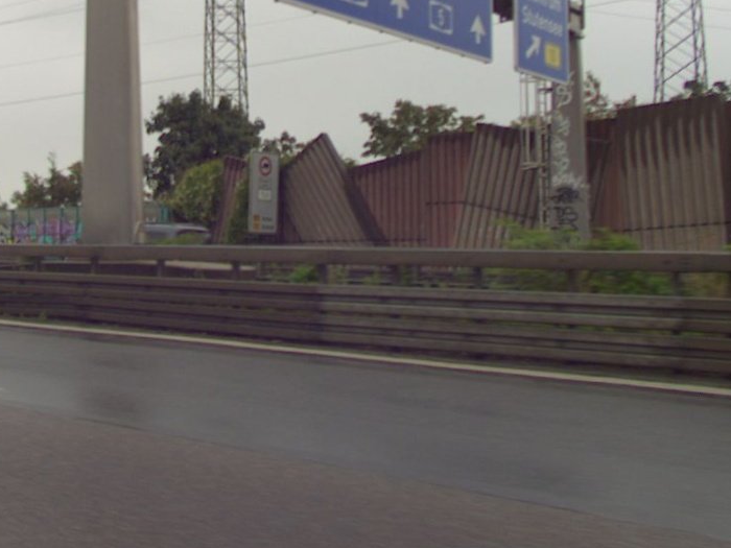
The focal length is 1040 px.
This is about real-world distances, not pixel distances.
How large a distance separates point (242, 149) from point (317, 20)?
26.8 metres

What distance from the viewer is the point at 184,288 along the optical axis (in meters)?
13.5

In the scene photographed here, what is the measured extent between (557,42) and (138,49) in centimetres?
1675

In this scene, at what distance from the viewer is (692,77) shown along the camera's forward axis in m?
37.9

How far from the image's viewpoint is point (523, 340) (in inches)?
441

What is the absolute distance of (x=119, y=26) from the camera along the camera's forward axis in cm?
1590

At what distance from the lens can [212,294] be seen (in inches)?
524

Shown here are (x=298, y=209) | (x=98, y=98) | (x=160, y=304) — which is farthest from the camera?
(x=298, y=209)

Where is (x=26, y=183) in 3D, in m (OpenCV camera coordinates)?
(-19.19, -4.92, 56.83)

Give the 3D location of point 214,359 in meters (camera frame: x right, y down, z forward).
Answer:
(-1.62, 0.90, 11.14)

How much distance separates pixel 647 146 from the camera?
32.6m

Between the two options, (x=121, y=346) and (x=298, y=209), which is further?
(x=298, y=209)

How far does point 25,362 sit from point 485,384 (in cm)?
471

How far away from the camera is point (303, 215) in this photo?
39380 mm

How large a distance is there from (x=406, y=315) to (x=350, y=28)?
424 inches

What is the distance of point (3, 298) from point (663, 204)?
2186 cm

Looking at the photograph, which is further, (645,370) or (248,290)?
(248,290)

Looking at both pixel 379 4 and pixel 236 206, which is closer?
pixel 379 4

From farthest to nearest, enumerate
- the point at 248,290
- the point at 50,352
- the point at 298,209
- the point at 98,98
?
the point at 298,209, the point at 98,98, the point at 248,290, the point at 50,352

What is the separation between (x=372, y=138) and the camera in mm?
42674

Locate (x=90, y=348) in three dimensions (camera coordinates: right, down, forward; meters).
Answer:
(-3.23, 0.87, 12.03)

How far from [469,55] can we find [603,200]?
9522mm

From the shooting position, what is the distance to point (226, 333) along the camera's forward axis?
1310cm
